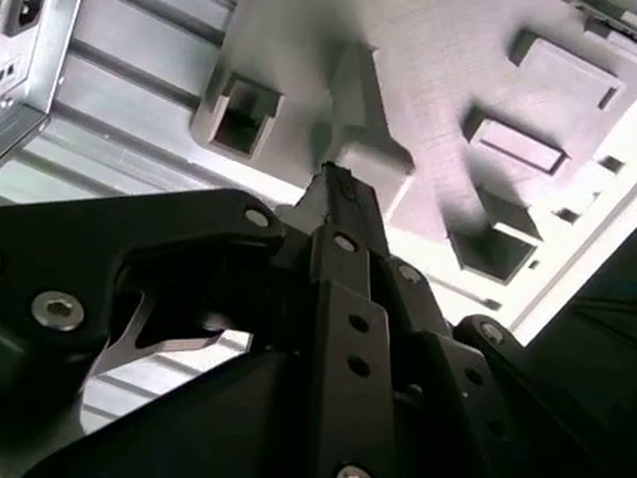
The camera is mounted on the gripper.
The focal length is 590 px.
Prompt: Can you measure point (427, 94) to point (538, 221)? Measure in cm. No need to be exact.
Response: roughly 11 centimeters

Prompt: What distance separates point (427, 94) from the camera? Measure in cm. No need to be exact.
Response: roughly 33 centimeters

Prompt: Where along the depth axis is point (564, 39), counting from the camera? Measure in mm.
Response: roughly 310 millimeters

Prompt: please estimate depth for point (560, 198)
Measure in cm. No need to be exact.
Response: roughly 36 centimeters

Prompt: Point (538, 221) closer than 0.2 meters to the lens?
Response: no

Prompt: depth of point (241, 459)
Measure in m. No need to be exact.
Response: roughly 0.07 meters

